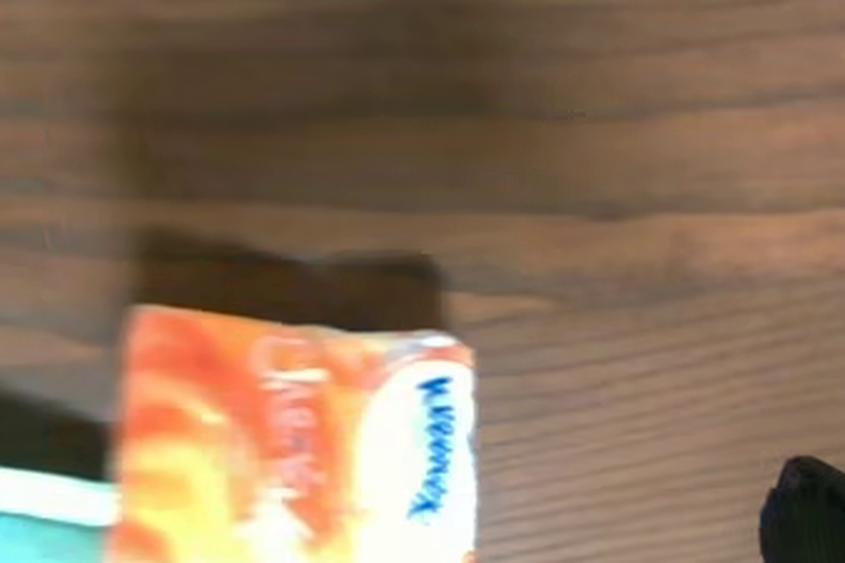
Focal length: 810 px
| the packet at pixel (297, 479) L-R distance from jaws | 1.2cm to the left. |
| fingertip plane to the packet at pixel (297, 479) | 4.6cm. |
